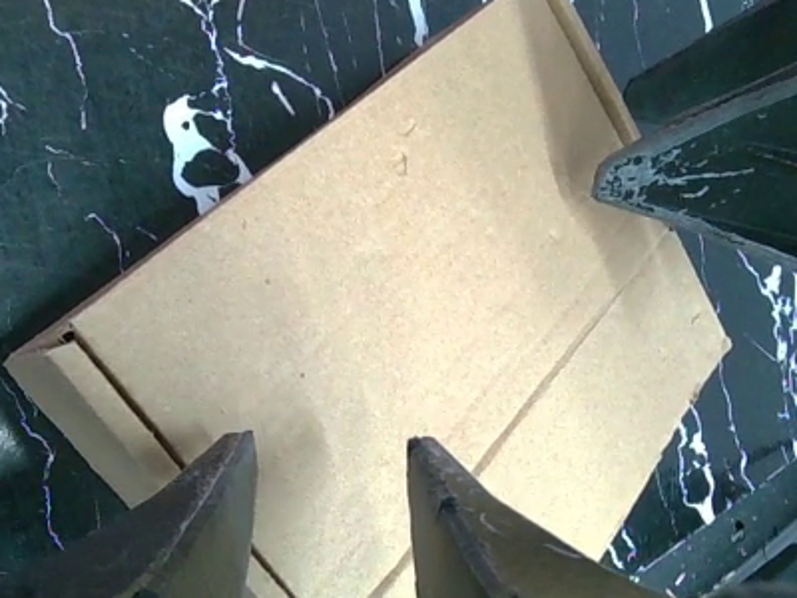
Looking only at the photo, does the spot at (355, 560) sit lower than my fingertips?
yes
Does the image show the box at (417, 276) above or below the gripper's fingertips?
above
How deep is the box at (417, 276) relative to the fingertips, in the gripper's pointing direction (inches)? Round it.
2 inches
